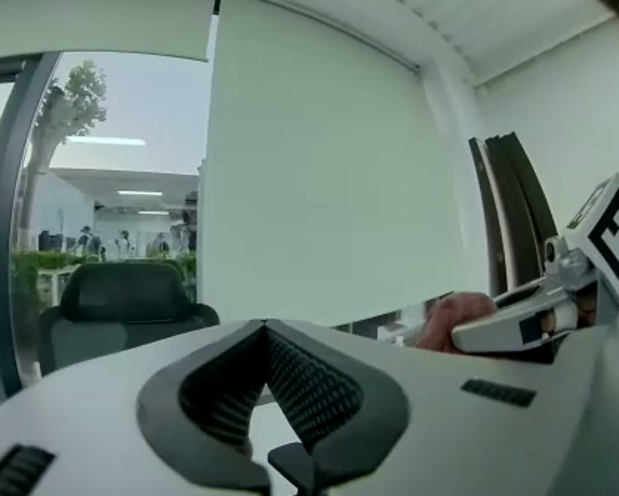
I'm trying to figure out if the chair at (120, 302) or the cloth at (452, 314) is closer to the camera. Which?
The cloth

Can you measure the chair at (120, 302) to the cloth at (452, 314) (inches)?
Around 27.8 in

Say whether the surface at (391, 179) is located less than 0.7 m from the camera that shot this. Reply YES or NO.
NO

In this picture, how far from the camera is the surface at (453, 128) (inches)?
Around 57.0 in

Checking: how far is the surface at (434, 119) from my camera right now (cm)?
Around 153.3 cm

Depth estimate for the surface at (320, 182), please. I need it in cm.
Around 97.1 cm

